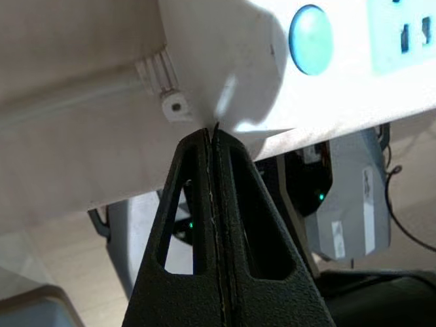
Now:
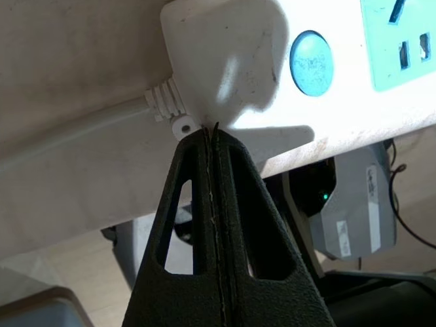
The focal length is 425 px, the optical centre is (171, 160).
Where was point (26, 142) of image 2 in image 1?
[35, 102]
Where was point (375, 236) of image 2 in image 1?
[370, 238]
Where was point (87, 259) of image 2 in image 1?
[78, 257]
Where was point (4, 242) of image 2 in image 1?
[7, 213]
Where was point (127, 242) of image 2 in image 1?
[122, 239]
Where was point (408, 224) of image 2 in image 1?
[404, 225]
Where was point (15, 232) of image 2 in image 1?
[19, 202]
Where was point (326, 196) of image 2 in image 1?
[322, 196]
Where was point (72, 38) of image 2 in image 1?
out of view
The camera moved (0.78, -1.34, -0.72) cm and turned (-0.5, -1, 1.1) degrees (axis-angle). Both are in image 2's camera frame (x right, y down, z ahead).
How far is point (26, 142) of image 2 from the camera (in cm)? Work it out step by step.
In image 1: (35, 102)
Lens distortion: small
Corrected for the turn = (35, 102) rotated by (0.5, 1, -1.1) degrees = (42, 101)
Disparity in y = 101 − 142 = -41 px
Pixels from centre = 101 − 160 = -59 px
Depth = (focal length × move down − pixels from centre × move ahead) ÷ disparity = (425 × (-1.34) − (-59) × (-0.72)) ÷ (-41) = (-569.5 − 42.48) ÷ (-41) = -611.98 ÷ (-41) = 14.9 cm
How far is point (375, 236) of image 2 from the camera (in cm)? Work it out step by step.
In image 1: (370, 238)
Lens distortion: small
Corrected for the turn = (370, 238) rotated by (0.5, 1, -1.1) degrees = (380, 231)
Disparity in x = 380 − 375 = 5 px, too small to triangulate
Estimated depth ≈ 86.0 cm
